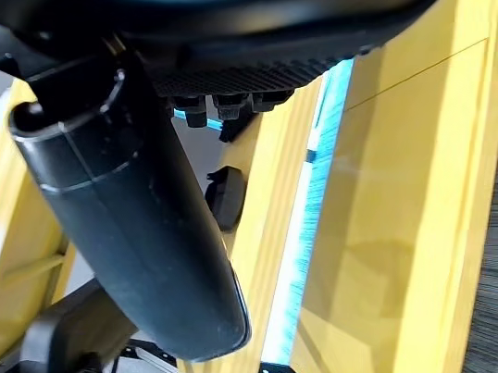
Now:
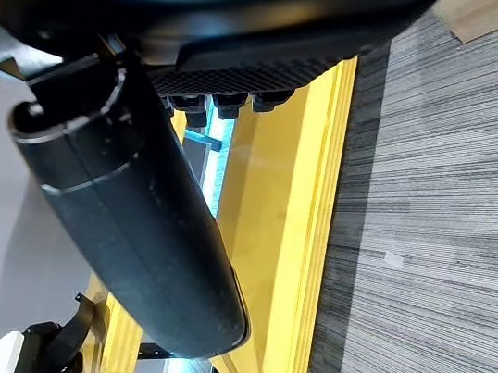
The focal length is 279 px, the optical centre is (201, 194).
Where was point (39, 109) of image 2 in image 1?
on the gripper
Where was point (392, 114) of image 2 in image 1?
out of view
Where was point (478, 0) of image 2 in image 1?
out of view
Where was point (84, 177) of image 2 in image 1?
on the gripper
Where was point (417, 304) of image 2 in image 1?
out of view
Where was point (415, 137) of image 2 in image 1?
out of view
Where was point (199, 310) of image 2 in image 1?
on the gripper
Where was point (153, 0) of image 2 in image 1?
on the gripper
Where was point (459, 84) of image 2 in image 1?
out of view
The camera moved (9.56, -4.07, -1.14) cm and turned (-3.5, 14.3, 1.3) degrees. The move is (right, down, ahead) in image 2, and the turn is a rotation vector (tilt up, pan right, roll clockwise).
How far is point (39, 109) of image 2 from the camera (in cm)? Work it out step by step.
Match in image 1: it moves with the camera, so can't triangulate
Estimated depth ≈ 5.2 cm
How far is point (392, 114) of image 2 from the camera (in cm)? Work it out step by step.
Match in image 1: out of view, so can't triangulate
Estimated depth ≈ 74.5 cm
